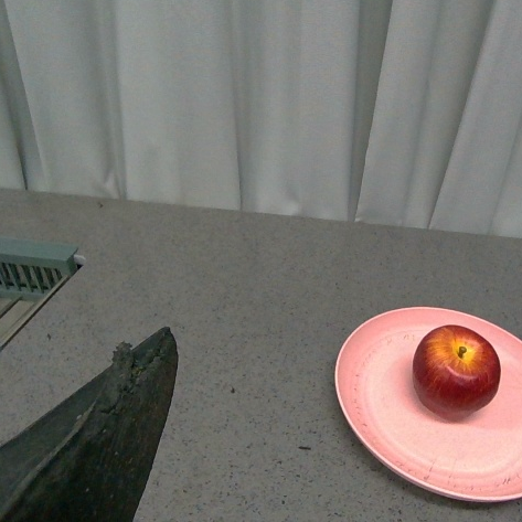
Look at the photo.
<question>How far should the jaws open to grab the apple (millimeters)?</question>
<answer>80 millimetres.</answer>
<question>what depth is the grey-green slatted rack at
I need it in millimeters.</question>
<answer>652 millimetres.</answer>
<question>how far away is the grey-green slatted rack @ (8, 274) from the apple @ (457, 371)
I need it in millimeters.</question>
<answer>647 millimetres.</answer>
